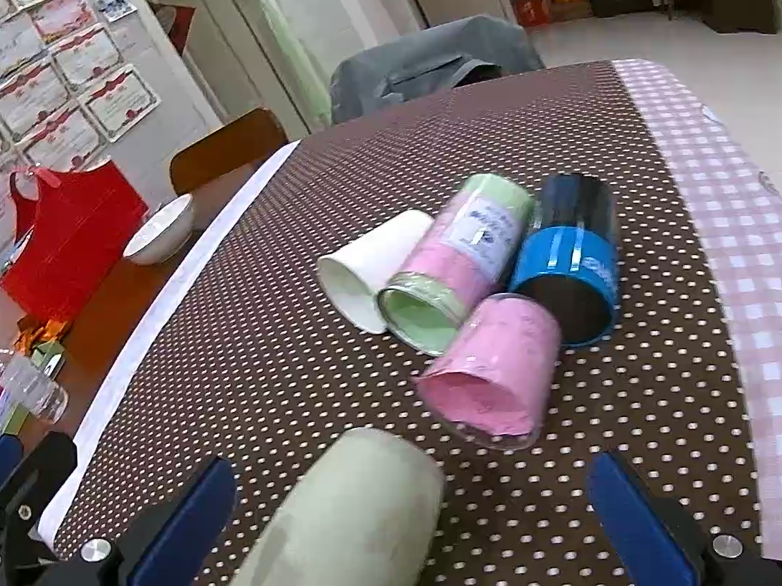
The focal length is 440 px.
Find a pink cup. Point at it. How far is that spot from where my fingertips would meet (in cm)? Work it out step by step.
Where the fingertips would meet: at (415, 453), depth ≈ 12.9 cm
Pink cup: at (490, 382), depth ≈ 22.2 cm
Ahead = object depth − fingertip depth = 22.2 − 12.9 = 9.3 cm
Right of the fingertips ≈ 3.9 cm
Down from the fingertips ≈ -1.1 cm
Distance = √(ahead² + right² + down²) = √(9.3² + 3.9² + (-1.1)²) = 10.1 cm
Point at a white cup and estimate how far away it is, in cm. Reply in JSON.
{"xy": [363, 259], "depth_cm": 31.3}
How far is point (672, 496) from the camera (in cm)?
18.5
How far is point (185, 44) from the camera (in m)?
1.83
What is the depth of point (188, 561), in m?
0.08
